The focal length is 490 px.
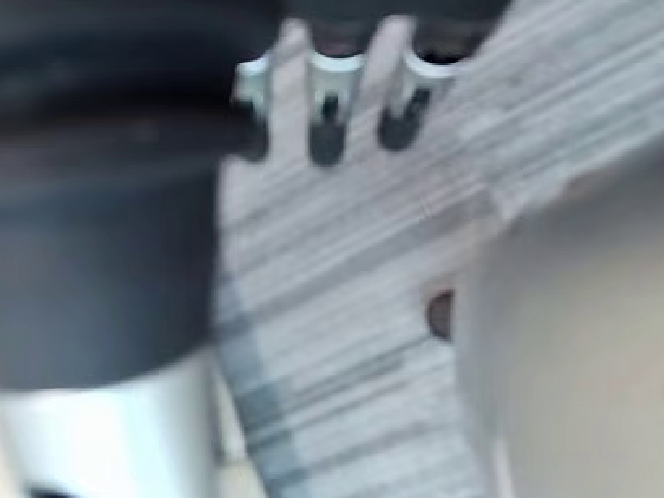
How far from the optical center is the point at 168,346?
0.176ft

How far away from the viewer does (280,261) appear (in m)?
0.60

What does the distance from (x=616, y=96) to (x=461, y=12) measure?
20.96 inches

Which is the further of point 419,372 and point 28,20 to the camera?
point 419,372

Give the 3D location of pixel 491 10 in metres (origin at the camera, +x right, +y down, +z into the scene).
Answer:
(0.026, -0.040, 0.090)

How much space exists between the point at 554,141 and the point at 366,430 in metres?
0.36

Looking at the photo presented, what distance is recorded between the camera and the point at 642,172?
0.07m

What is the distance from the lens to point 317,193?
23.71 inches

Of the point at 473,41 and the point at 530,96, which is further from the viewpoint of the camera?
the point at 530,96

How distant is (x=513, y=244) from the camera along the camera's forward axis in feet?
0.29

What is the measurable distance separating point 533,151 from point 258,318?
34.8 centimetres

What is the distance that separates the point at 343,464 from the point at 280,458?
7.4 centimetres

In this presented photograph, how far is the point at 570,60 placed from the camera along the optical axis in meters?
0.56

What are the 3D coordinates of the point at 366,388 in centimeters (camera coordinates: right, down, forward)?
(3.6, 15.3, 54.4)

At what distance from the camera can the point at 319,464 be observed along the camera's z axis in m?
0.54

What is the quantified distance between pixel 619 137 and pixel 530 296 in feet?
1.74

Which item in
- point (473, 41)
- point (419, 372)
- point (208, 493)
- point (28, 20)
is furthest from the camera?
point (419, 372)

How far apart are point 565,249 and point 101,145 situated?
0.198 feet

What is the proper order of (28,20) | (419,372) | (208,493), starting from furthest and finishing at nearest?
(419,372), (208,493), (28,20)

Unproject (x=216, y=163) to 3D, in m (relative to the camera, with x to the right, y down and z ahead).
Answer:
(-0.013, -0.009, 0.052)

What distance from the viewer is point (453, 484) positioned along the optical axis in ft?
1.67

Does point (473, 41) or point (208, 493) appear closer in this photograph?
point (208, 493)

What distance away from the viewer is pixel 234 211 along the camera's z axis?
629 mm
